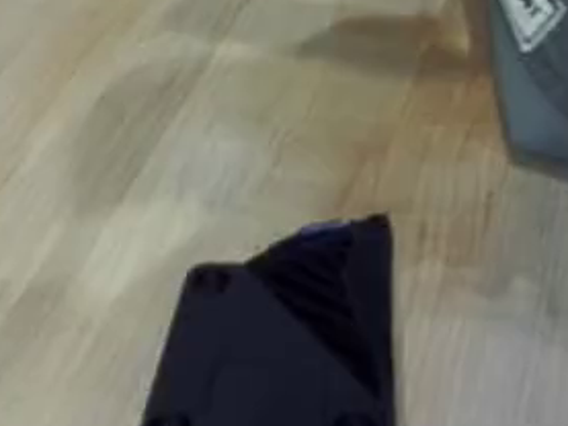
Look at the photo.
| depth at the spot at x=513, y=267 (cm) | 24.4 |
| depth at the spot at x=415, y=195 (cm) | 26.9 |
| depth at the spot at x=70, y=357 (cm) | 25.9 |
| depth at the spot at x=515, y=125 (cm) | 26.1 |
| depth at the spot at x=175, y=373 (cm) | 13.1 |
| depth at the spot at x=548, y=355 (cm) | 22.4 |
